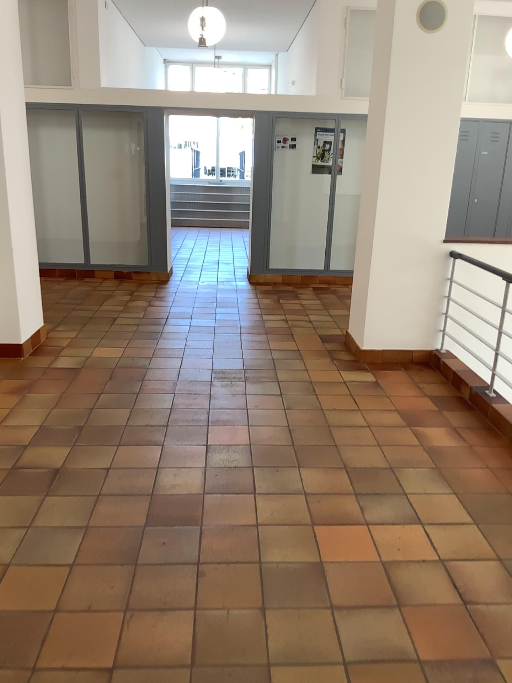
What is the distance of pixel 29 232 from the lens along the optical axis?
176 inches

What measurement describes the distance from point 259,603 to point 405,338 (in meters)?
3.04

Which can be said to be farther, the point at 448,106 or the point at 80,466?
the point at 448,106

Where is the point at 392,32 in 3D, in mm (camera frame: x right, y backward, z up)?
(971, -4020, 2139)

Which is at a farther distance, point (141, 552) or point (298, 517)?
point (298, 517)

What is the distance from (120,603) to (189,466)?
101 centimetres

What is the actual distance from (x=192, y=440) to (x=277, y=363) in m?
1.48

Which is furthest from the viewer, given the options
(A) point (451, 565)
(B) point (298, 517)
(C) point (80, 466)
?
(C) point (80, 466)

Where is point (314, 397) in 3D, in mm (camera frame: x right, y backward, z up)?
(423, -4020, -450)

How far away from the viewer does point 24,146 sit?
4.42 meters

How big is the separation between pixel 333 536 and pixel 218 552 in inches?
20.3

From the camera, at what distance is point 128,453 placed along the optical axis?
316 centimetres

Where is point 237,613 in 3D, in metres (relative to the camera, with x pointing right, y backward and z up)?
(-0.06, -2.07, -1.02)

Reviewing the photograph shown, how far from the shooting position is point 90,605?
6.84 ft

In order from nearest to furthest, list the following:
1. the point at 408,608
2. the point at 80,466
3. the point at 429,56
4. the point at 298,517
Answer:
the point at 408,608
the point at 298,517
the point at 80,466
the point at 429,56

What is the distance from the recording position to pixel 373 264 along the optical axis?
451 centimetres

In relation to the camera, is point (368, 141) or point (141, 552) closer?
point (141, 552)

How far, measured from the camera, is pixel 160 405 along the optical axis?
3.79m

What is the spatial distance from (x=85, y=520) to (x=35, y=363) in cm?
216

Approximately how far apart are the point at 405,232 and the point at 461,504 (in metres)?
2.34

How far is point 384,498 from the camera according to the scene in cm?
281

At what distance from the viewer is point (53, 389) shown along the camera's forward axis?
3.96 m

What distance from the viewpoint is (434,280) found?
15.1ft
